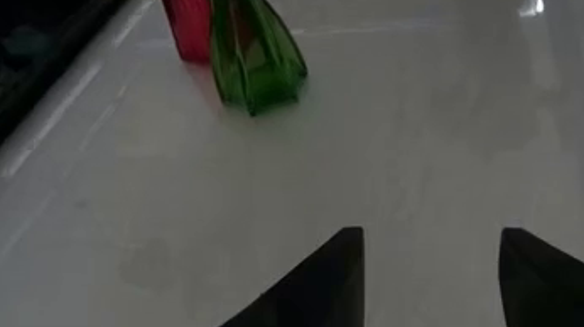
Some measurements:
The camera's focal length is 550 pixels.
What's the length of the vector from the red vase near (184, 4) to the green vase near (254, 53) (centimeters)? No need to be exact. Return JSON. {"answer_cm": 8}
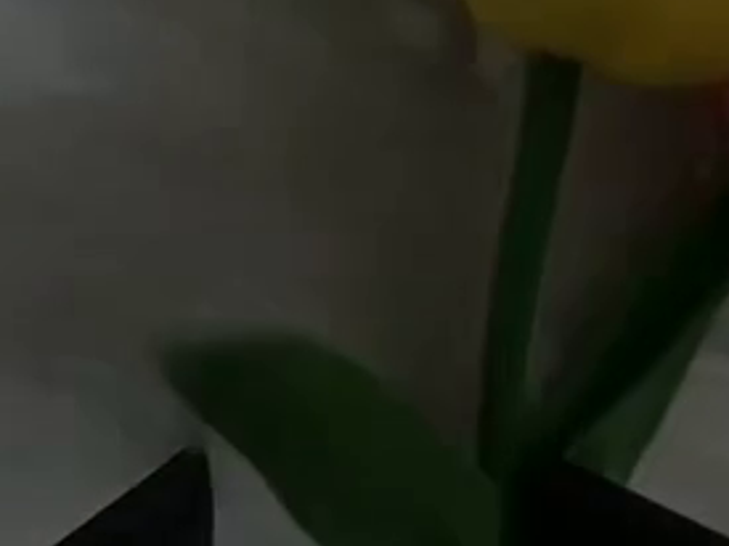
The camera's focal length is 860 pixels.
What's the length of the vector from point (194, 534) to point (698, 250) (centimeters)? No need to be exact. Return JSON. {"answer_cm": 7}
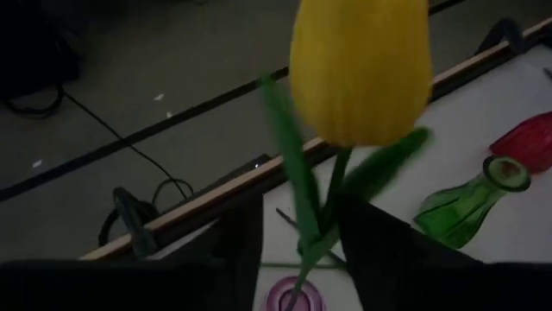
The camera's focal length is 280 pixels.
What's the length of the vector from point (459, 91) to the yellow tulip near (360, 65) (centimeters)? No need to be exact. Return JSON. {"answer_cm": 49}
